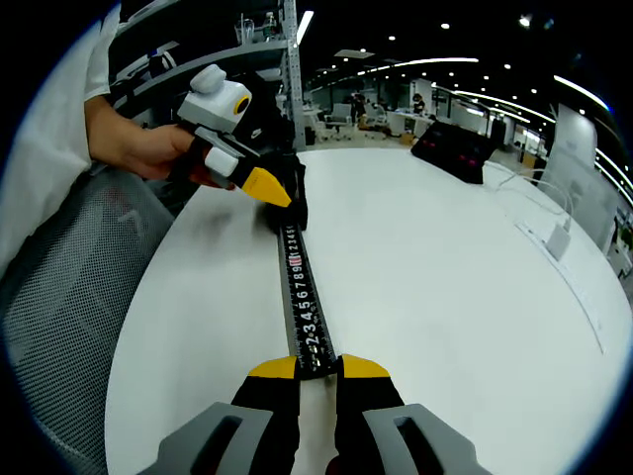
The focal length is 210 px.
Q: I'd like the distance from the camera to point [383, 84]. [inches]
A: 162.7 in.
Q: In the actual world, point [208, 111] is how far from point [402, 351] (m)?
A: 0.294 m.
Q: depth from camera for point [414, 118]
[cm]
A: 342.6 cm.
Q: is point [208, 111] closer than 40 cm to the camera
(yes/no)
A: Yes.
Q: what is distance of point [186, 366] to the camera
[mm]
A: 123 mm.
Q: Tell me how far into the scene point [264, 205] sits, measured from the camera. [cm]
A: 31.6 cm.
